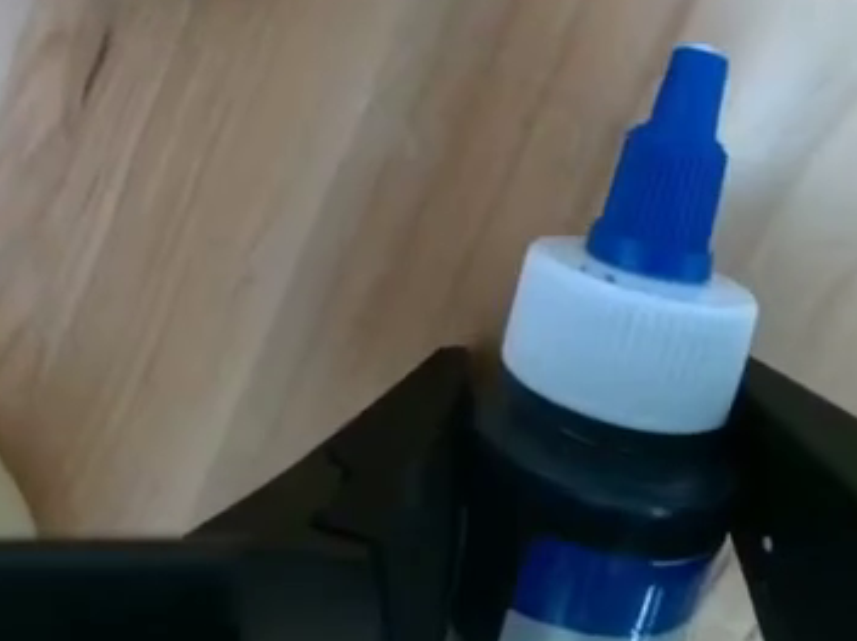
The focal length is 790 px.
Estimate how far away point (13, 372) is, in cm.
11.3
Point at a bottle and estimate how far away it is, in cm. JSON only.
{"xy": [600, 472], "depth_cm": 8.2}
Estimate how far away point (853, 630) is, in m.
0.068
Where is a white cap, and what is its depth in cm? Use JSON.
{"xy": [627, 343], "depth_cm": 8.3}
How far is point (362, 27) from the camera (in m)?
0.104
